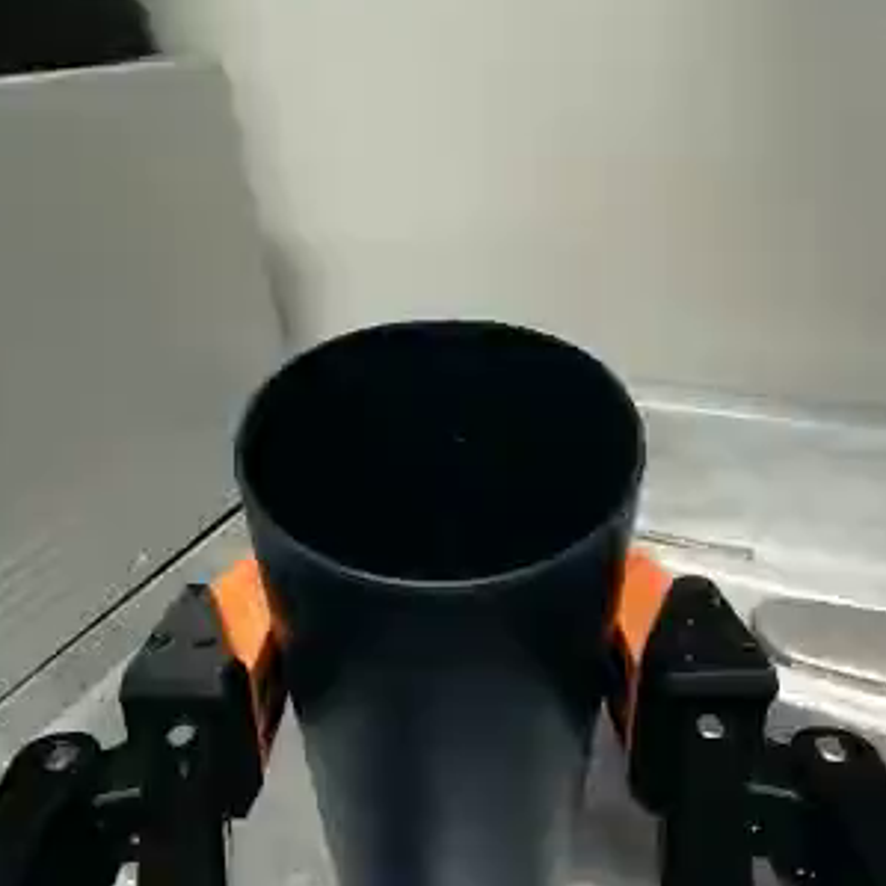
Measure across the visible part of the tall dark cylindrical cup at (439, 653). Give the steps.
Real span: about 5.9 cm
Edge pixels: (283, 625), (603, 684)
Apparent span = sqrt((603 - 283)^2 + (684 - 625)^2) = 325 px
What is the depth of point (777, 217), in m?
0.408
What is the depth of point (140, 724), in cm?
12.0
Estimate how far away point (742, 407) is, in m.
0.452
